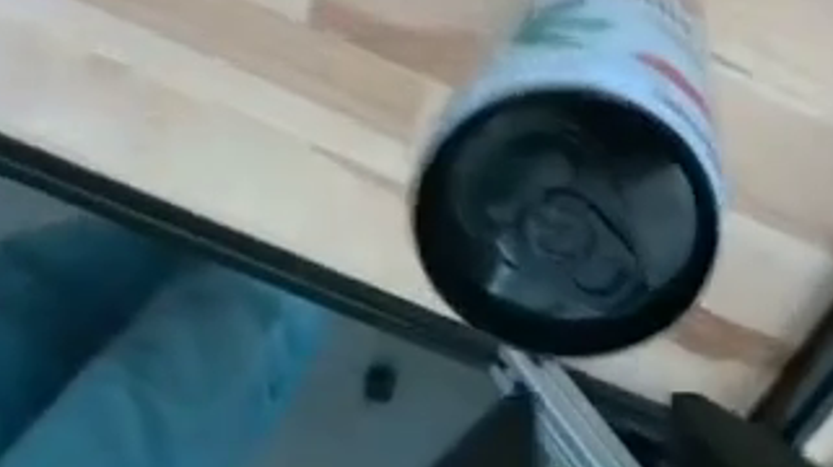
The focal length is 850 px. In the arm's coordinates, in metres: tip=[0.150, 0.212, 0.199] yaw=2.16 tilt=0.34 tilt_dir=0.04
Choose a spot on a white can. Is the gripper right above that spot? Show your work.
White can: pixel (572, 159)
Going straight down, the gripper lands at: (654, 228)
Gap right in the image ≈ -0.015 m
Gap up in the image ≈ 0.011 m
Image right, in the arm's axes = (cos(yaw), sin(yaw)) = (cos(2.16), sin(2.16)) = (-0.556, 0.831)
Image up, in the arm's axes = (-sin(yaw), cos(yaw)) = (-0.831, -0.556)
Move = gap right × image right + gap up × image up = -0.015 × (-0.556, 0.831) + 0.011 × (-0.831, -0.556) = (-0.001, -0.019) m
Target = tip + move = (0.150, 0.212) + (-0.001, -0.019) = (0.149, 0.193) m
Length of the move = √((-0.001)² + (-0.019)²) = 0.019 m
Lined up (within 0.02 m)? 0.019 < 0.02, so yes
